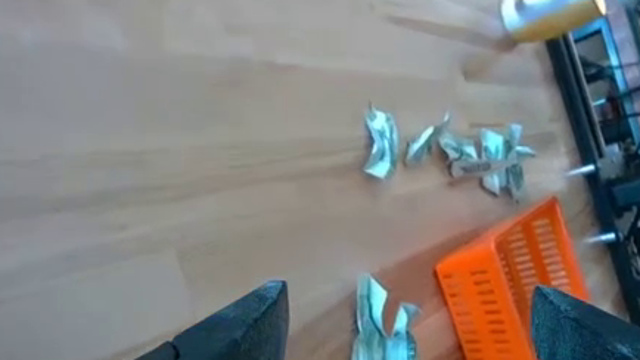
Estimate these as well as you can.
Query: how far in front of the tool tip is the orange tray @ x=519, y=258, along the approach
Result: 12.2 in
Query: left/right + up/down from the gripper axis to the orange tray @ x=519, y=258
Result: right: 4.9 in and down: 4.8 in
